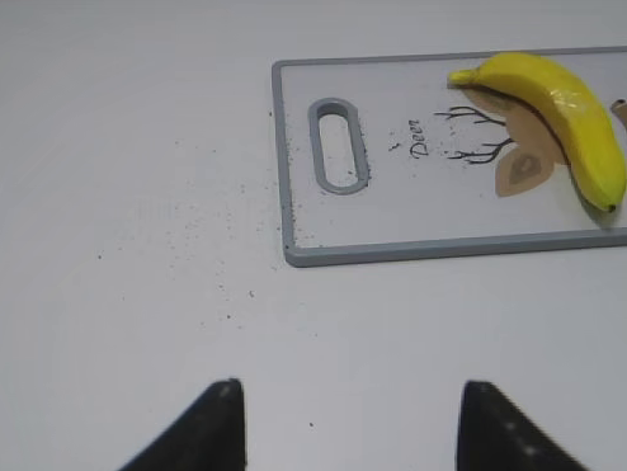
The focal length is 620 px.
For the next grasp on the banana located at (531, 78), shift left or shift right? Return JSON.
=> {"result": "right"}
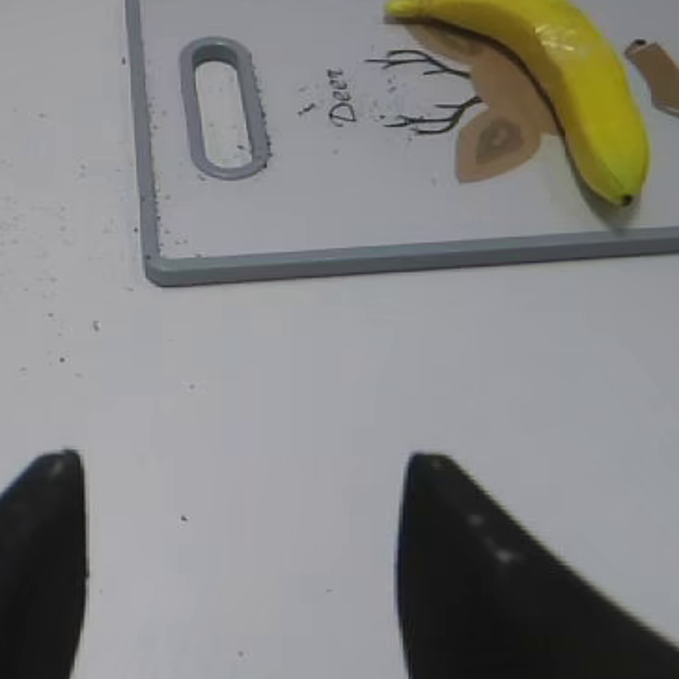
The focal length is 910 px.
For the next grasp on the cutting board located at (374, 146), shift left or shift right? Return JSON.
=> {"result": "right"}
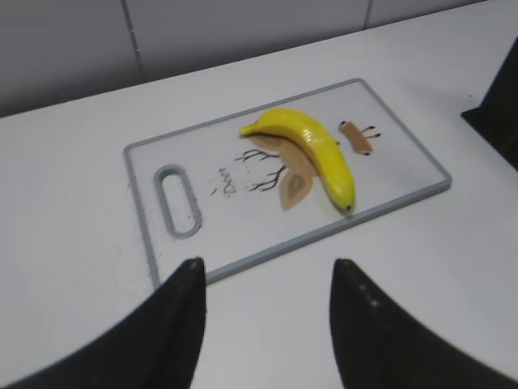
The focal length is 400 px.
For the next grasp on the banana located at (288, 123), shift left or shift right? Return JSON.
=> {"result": "right"}
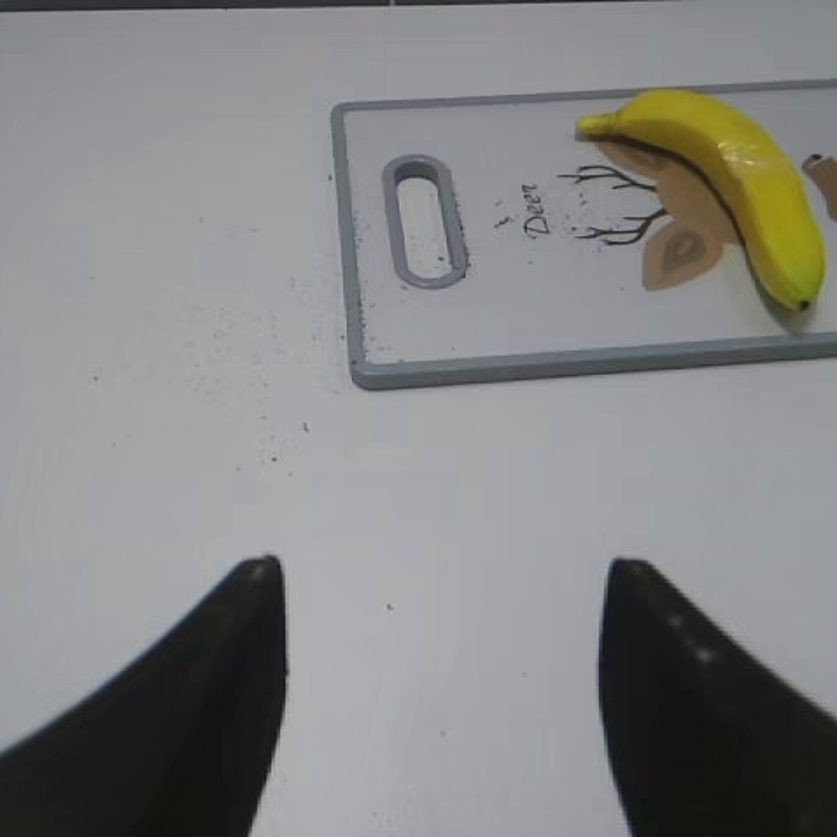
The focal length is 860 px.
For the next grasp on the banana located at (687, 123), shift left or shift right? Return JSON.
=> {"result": "right"}
